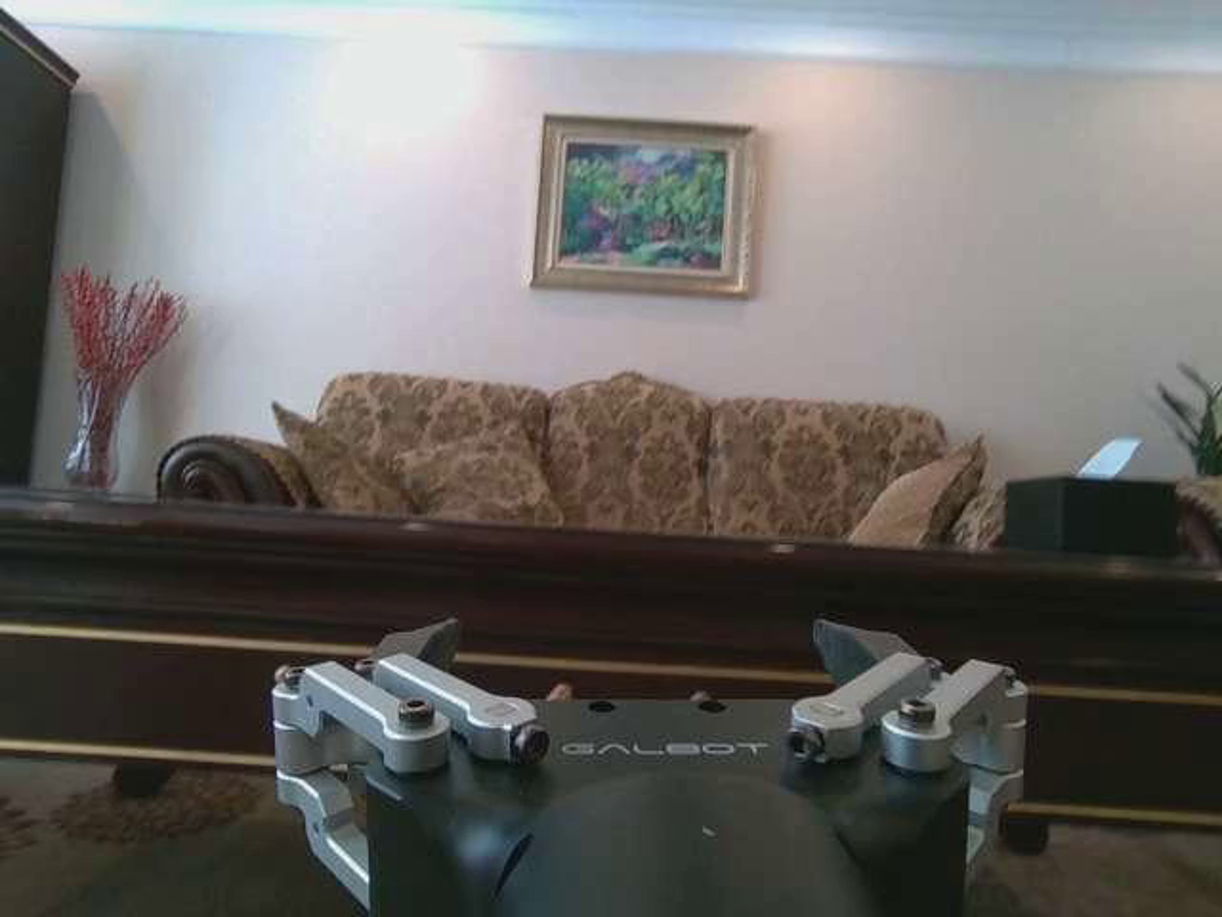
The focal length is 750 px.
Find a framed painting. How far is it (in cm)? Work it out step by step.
Location: (642, 205)
Edge pixels: (537, 200), (753, 212)
Size in pixels = √((753 − 537)² + (212 − 200)²) = 216 px
Physical size ≈ 81.3 cm
Distance = focal length × physical size / size in pixels = 750 × 81.3 / 216 = 282.3 cm
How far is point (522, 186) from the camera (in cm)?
283.8
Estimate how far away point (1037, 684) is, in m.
0.581
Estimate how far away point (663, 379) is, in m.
2.776
